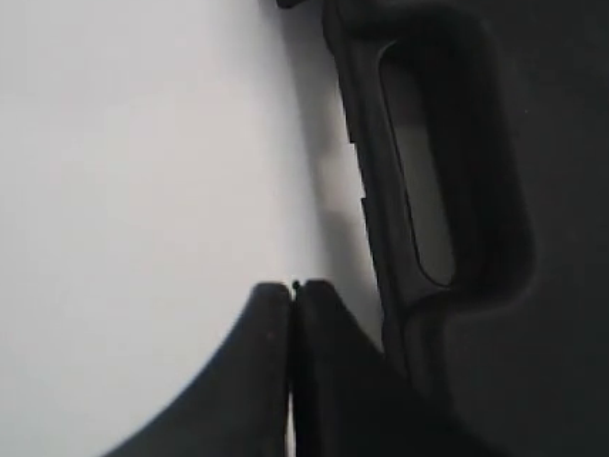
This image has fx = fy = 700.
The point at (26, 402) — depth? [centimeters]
26.6 cm

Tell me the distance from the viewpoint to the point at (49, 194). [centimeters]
27.6 cm

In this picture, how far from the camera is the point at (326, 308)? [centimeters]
10.6 cm

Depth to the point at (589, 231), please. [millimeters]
250 mm

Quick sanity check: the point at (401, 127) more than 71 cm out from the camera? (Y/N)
N

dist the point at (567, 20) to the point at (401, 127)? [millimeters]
73 mm

